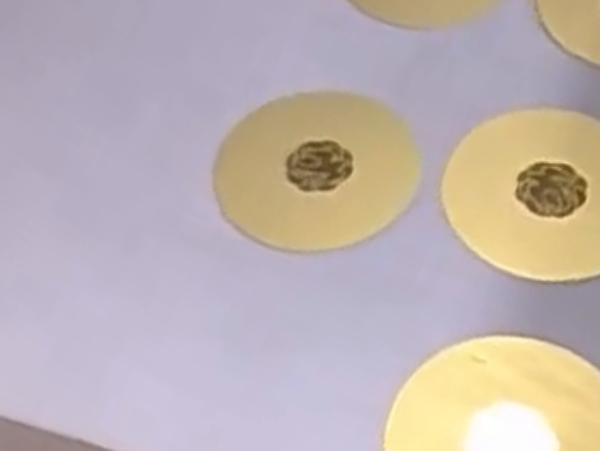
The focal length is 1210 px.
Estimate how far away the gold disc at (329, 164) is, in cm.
35.5
